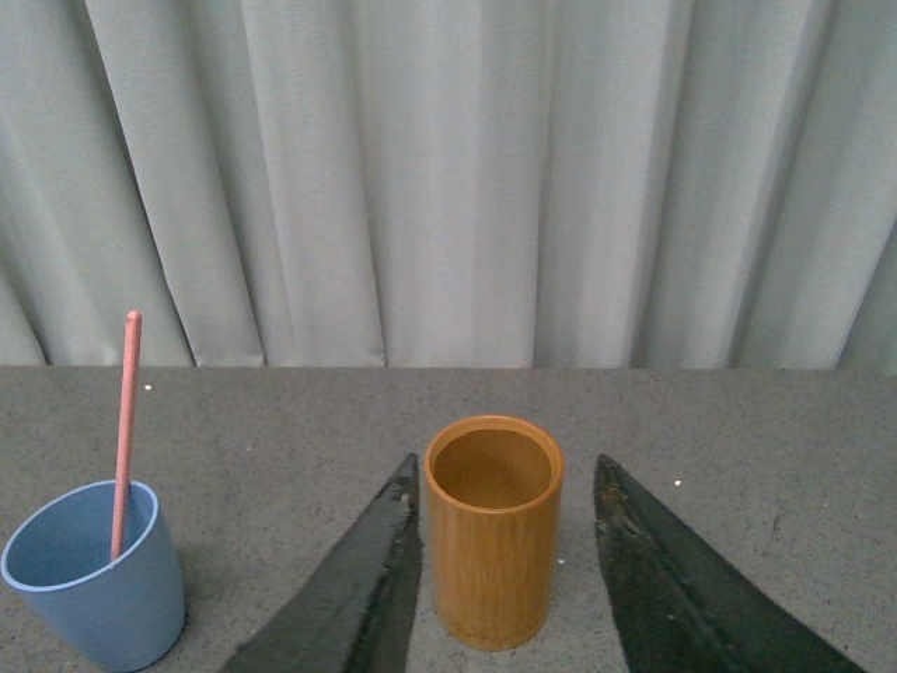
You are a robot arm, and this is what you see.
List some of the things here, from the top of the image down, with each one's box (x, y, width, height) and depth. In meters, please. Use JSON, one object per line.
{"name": "gray curtain", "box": [0, 0, 897, 373], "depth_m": 0.520}
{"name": "pink stick", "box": [111, 311, 31, 250], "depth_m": 0.325}
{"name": "orange cylindrical cup", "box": [425, 415, 138, 236], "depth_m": 0.366}
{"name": "blue cup", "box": [1, 481, 184, 192], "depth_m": 0.316}

